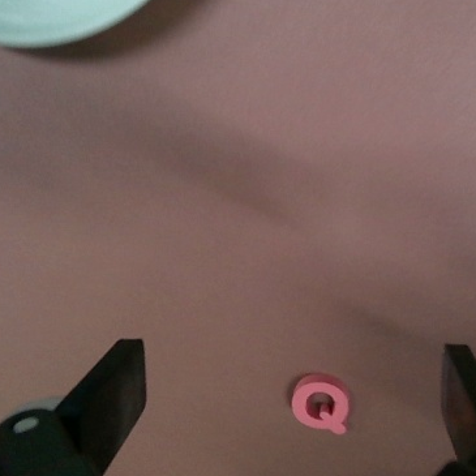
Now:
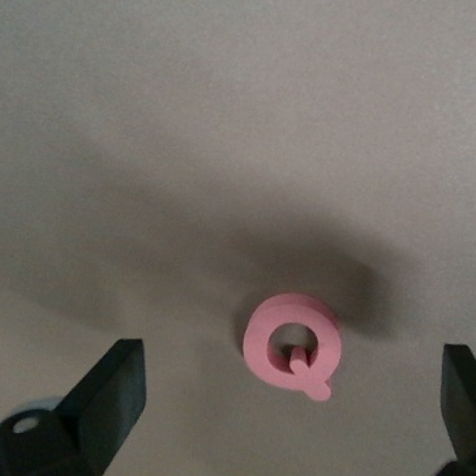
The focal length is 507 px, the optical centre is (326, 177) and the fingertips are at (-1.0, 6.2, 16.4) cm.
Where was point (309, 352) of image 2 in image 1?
[331, 407]
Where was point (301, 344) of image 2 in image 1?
[326, 402]
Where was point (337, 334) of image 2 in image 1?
[345, 396]
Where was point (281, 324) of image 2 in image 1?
[311, 393]
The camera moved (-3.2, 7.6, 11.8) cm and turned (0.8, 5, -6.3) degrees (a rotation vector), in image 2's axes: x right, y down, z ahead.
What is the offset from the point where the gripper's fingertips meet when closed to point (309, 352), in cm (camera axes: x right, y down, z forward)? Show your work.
Match in image 1: (331, 407)
Lens distortion: small
With the camera's turn undone = (331, 407) rotated by (-0.8, -5, 6.3) degrees = (261, 413)
Disparity in y = 413 − 352 = 61 px
Pixels from centre = 413 − 177 = 236 px
Depth = (focal length × move down − pixels from centre × move ahead) / disparity = (507 × 7.6 − 236 × 11.8) / 61 = (3853.2 − 2784.8) / 61 = 1068.4 / 61 = 17.5 cm
Right of the camera = (x − centre x) × depth / focal length = (309 − 326) × 17.5 / 507 = -0.6 cm
Down from the camera = (y − centre y) × depth / focal length = (352 − 177) × 17.5 / 507 = 6.0 cm
From the fingertips = (right, down, depth) − fingertips = (-0.6, 6.0, 17.5) − (-1.0, 6.2, 16.4) = (0.4, -0.2, 1.1) cm
Between the fingers? maybe
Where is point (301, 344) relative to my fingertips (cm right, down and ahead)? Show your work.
Match in image 1: (326, 402)
Lens distortion: small
With the camera's turn undone = (326, 402) rotated by (-0.8, -5, 6.3) degrees = (256, 408)
Disparity in y = 408 − 344 = 64 px
Pixels from centre = 408 − 177 = 231 px
Depth = (focal length × move down − pixels from centre × move ahead) / disparity = (507 × 7.6 − 231 × 11.8) / 64 = (3853.2 − 2725.8) / 64 = 1127.4 / 64 = 17.6 cm
Right of the camera = (x − centre x) × depth / focal length = (301 − 326) × 17.6 / 507 = -0.9 cm
Down from the camera = (y − centre y) × depth / focal length = (344 − 177) × 17.6 / 507 = 5.8 cm
From the fingertips = (right, down, depth) − fingertips = (-0.9, 5.8, 17.6) − (-1.0, 6.2, 16.4) = (0.1, -0.4, 1.2) cm
Between the fingers? maybe
